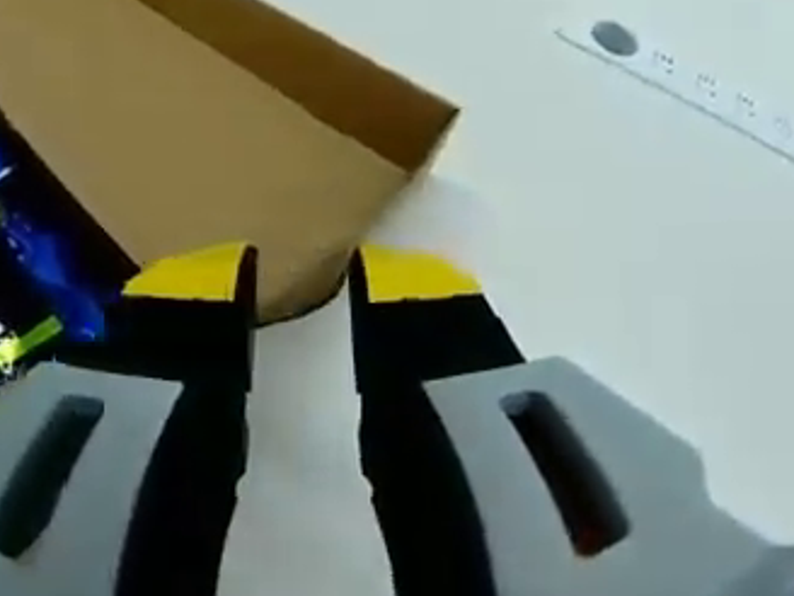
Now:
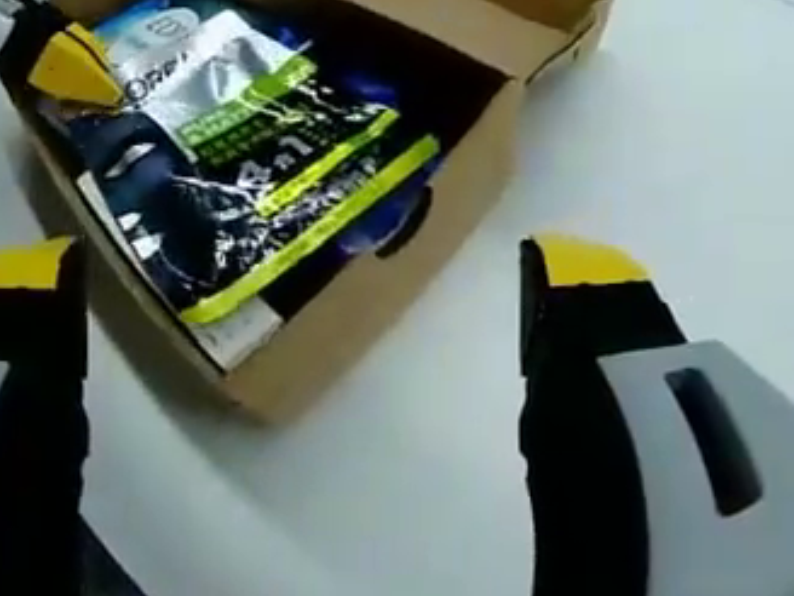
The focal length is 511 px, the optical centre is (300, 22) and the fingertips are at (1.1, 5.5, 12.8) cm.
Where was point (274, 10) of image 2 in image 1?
out of view
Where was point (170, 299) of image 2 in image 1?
out of view
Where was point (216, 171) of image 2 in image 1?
out of view
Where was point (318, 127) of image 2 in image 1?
out of view
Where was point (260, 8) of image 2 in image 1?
out of view
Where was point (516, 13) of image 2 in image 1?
[333, 125]
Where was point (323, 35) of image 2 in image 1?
[27, 159]
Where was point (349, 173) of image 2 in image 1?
out of view
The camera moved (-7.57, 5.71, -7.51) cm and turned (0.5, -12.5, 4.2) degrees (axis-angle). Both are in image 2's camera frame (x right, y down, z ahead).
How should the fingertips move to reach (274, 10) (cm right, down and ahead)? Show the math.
Match in image 1: out of view, so can't triangulate
Depth by eye: about 29.4 cm
Right of the camera = (x - centre x) * depth / focal length = (274 - 300) * 29.4 / 511 = -1.5 cm
Down from the camera = (y - centre y) * depth / focal length = (10 - 22) * 29.4 / 511 = -0.7 cm
Offset = (right, down, depth) - fingertips = (-1.5, -0.7, 29.4) - (1.1, 5.5, 12.8) = (-2.6, -6.2, 16.6) cm
Between the fingers? no
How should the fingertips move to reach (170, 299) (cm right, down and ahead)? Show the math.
Match in image 1: out of view, so can't triangulate
Depth by eye: about 15.8 cm
Right of the camera: about -4.6 cm
Down from the camera: about 9.8 cm
Offset = (right, down, depth) - fingertips = (-4.6, 9.8, 15.8) - (1.1, 5.5, 12.8) = (-5.7, 4.3, 3.0) cm
Between the fingers? no
